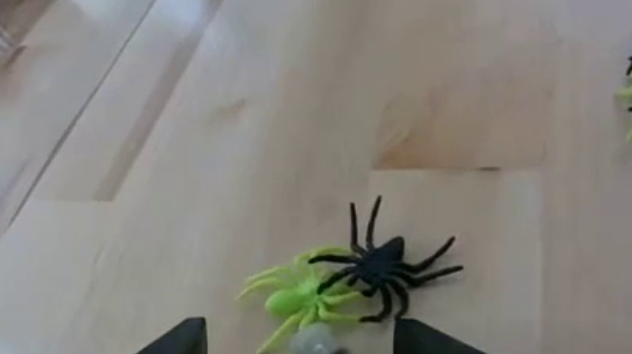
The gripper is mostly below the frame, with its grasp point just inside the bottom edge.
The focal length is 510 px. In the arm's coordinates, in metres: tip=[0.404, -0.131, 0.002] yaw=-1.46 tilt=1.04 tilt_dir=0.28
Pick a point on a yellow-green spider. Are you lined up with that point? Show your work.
Yellow-green spider: pixel (291, 298)
Where the gripper would land if it went straight down: (304, 346)
Offset right in the image ≈ -0.003 m
Offset up in the image ≈ 0.015 m
Image right, in the arm's axes = (cos(yaw), sin(yaw)) = (cos(-1.46), sin(-1.46)) = (0.111, -0.994)
Image up, in the arm's axes = (-sin(yaw), cos(yaw)) = (0.994, 0.111)
Move = offset right × image right + offset up × image up = -0.003 × (0.111, -0.994) + 0.015 × (0.994, 0.111) = (0.015, 0.005) m
New position = tip + move = (0.404, -0.131) + (0.015, 0.005) = (0.419, -0.126) m
Distance to move = √(0.015² + 0.005²) = 0.016 m
Lined up (within 0.02 m)? 0.016 < 0.02, so yes
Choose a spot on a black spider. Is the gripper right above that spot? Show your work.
Black spider: pixel (384, 264)
Where the gripper would land if it went straight down: (304, 346)
Offset right in the image ≈ 0.019 m
Offset up in the image ≈ 0.020 m
Image right, in the arm's axes = (cos(yaw), sin(yaw)) = (cos(-1.46), sin(-1.46)) = (0.111, -0.994)
Image up, in the arm's axes = (-sin(yaw), cos(yaw)) = (0.994, 0.111)
Move = offset right × image right + offset up × image up = 0.019 × (0.111, -0.994) + 0.020 × (0.994, 0.111) = (0.022, -0.017) m
New position = tip + move = (0.404, -0.131) + (0.022, -0.017) = (0.426, -0.148) m
Distance to move = √(0.022² + (-0.017)²) = 0.028 m
Lined up (within 0.02 m)? 0.028 ≥ 0.02, so no
